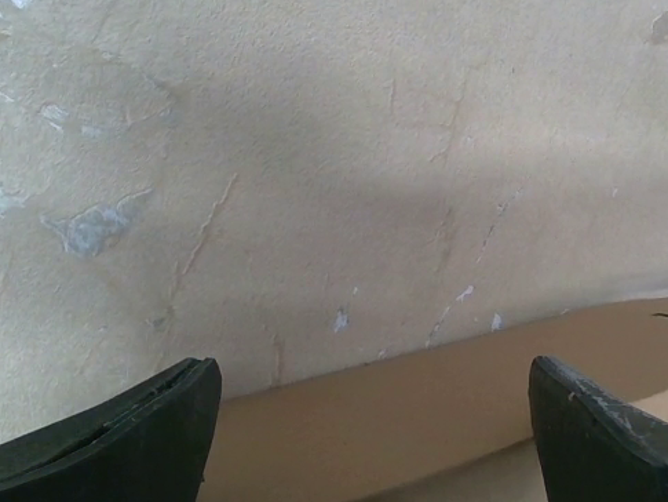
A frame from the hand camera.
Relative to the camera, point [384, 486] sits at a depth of 0.130 m.
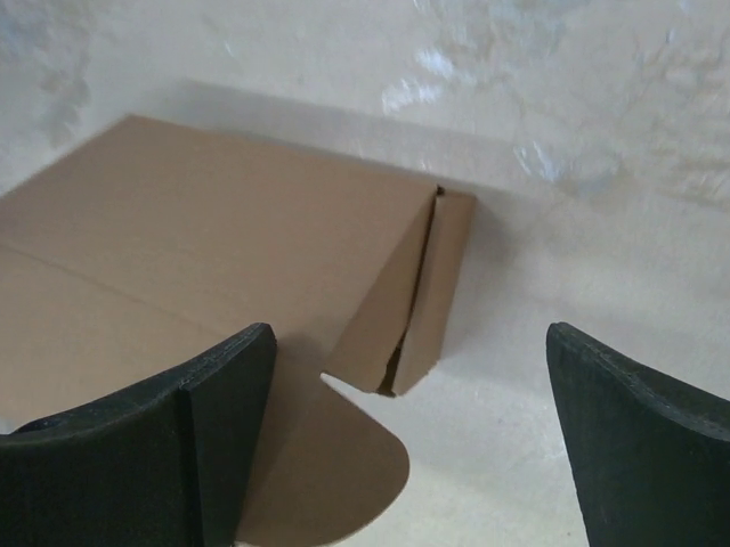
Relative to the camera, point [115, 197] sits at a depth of 0.219 m.
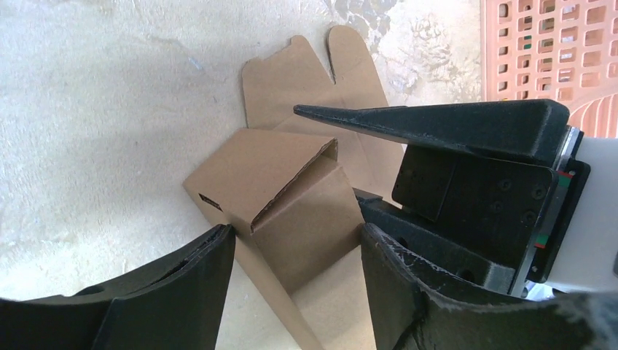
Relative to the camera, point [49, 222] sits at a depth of 0.152 m.
